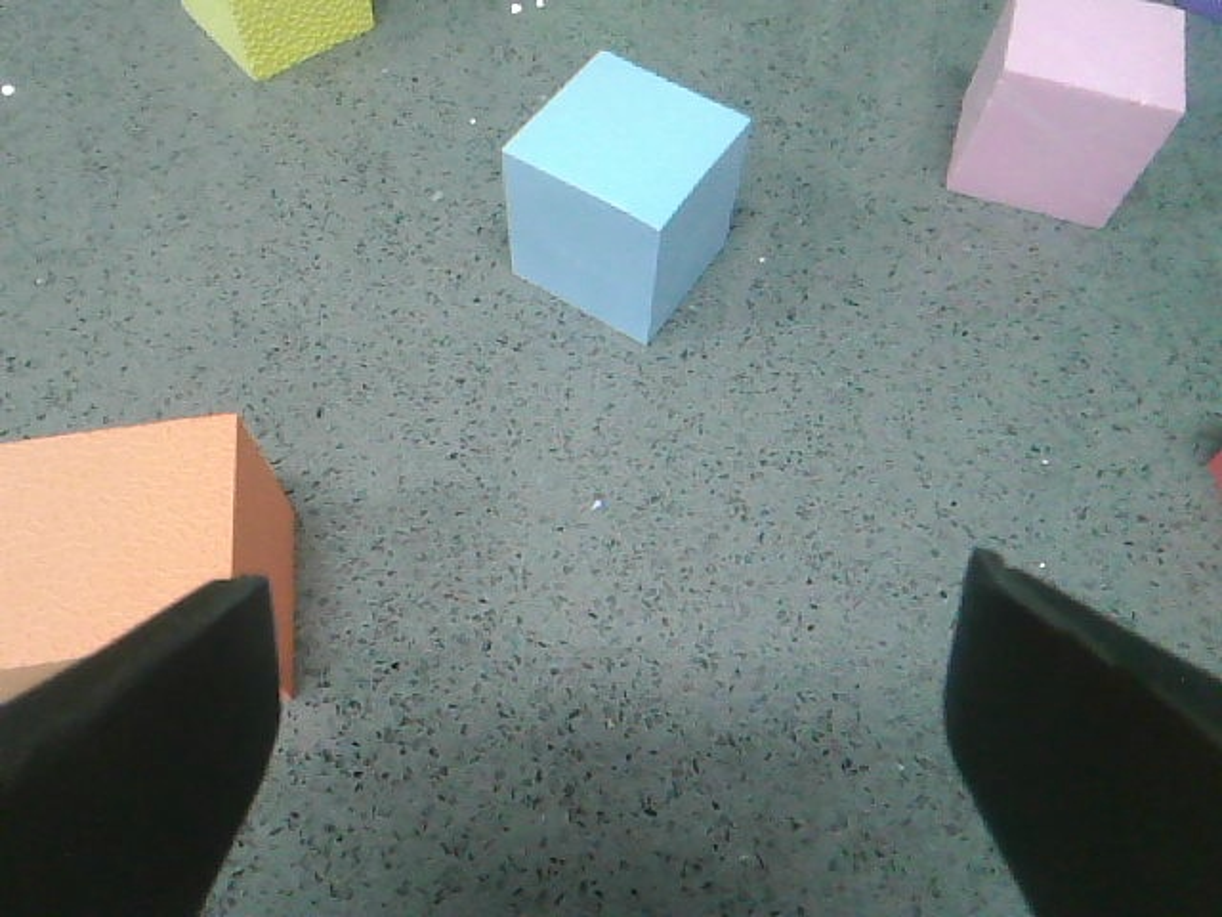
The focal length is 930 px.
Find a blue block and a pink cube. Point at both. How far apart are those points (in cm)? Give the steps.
Blue block: at (625, 167), depth: about 29.6 cm
Pink cube: at (1075, 94), depth: about 32.7 cm
Difference in the image plane: about 16.0 cm
Depth difference = 32.7 - 29.6 = 3.1 cm
Distance = sqrt(difference in the image plane^2 + depth difference^2) = sqrt(16.0^2 + 3.1^2) = 16.3 cm
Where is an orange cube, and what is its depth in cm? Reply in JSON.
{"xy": [121, 516], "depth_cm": 22.7}
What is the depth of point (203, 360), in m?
0.324
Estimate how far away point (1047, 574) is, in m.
0.295
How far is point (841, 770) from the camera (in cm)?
26.2
